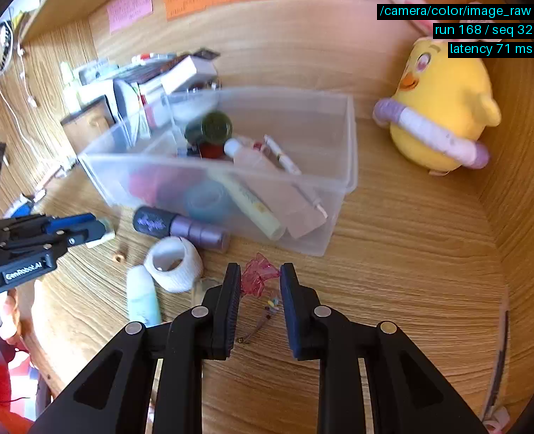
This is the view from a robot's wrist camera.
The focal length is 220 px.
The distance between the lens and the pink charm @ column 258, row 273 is 14.2 cm.
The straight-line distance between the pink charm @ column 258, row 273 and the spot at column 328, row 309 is 7.3 cm.
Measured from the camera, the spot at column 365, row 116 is 32.0 cm away.
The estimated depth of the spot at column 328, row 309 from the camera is 7.6 cm.
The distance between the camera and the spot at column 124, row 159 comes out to 14.1 cm.
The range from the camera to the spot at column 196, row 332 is 6.5 cm.
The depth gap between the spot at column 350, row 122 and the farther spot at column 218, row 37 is 12.5 cm.
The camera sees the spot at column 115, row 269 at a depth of 16.0 cm.
